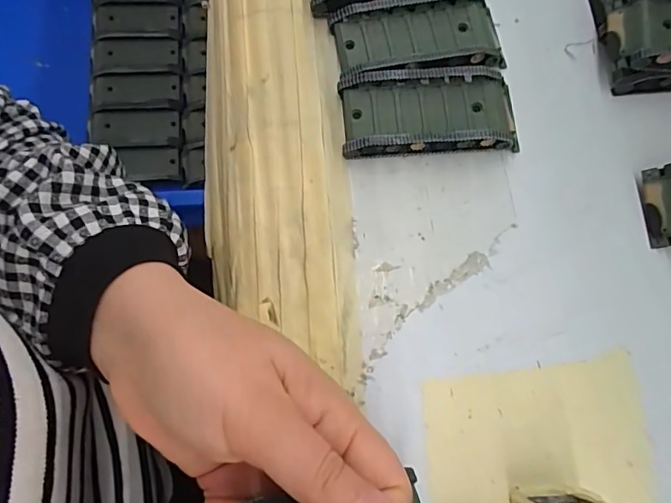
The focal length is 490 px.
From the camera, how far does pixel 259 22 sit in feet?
0.933

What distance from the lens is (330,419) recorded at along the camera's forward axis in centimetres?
17.9

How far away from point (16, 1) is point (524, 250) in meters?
0.684

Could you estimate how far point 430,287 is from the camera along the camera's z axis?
0.255 metres

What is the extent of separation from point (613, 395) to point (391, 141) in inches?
6.63

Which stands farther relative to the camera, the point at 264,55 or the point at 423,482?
the point at 264,55

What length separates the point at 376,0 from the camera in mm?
279

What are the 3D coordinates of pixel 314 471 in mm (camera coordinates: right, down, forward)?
(-7, 71, 160)

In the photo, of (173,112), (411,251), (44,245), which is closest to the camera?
(44,245)

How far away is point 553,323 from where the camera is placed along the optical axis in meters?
0.252

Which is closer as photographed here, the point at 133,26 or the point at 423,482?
the point at 423,482

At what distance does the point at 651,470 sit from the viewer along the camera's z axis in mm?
237

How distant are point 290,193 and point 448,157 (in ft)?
0.299

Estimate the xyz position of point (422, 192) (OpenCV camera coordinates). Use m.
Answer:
(0.047, -0.032, 0.268)

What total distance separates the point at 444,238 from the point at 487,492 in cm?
12.5

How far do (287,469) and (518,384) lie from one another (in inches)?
5.33

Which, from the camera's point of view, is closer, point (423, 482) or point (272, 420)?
point (272, 420)

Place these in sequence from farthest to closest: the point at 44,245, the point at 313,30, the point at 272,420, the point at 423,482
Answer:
the point at 313,30 → the point at 423,482 → the point at 44,245 → the point at 272,420

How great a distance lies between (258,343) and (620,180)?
8.72 inches

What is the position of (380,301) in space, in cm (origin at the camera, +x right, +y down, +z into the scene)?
(2.3, 2.6, 25.2)

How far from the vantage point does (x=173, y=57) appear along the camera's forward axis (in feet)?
1.764

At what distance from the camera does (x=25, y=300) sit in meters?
0.216

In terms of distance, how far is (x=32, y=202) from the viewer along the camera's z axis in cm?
20.7
